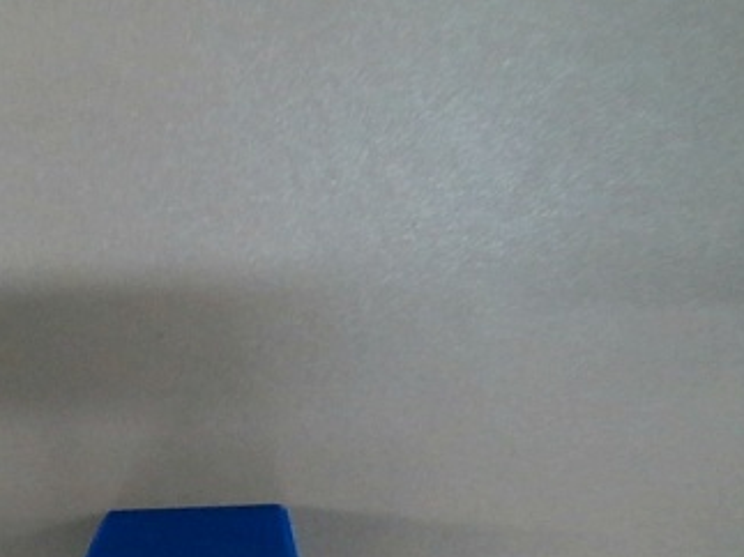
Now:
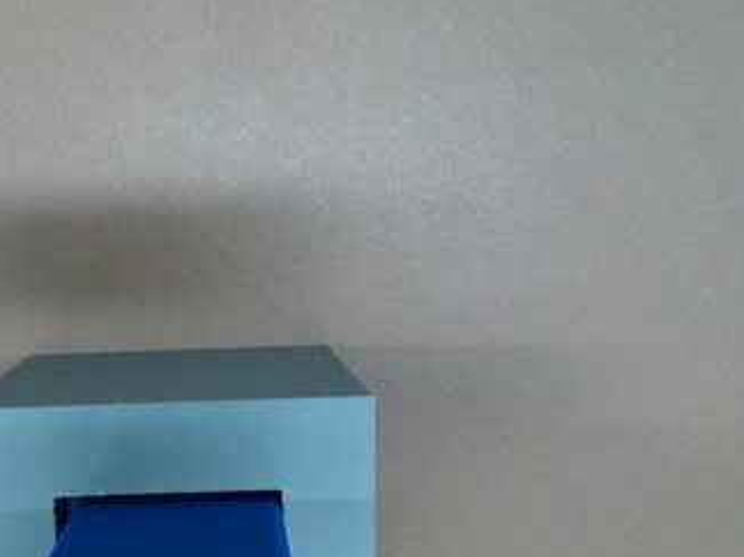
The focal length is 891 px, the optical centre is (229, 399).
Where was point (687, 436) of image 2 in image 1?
out of view
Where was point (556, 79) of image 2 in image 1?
out of view
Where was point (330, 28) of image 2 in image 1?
out of view
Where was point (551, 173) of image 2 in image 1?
out of view
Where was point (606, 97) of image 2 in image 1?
out of view
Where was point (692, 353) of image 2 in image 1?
out of view
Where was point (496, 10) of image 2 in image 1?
out of view
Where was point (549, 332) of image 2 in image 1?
out of view
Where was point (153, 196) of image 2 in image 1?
out of view
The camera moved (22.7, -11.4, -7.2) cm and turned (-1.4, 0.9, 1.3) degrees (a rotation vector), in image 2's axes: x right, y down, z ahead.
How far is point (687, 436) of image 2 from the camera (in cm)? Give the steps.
In image 1: out of view, so can't triangulate
Depth by eye ≈ 27.1 cm
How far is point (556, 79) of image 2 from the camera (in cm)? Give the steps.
In image 1: out of view, so can't triangulate
Depth by eye ≈ 25.2 cm
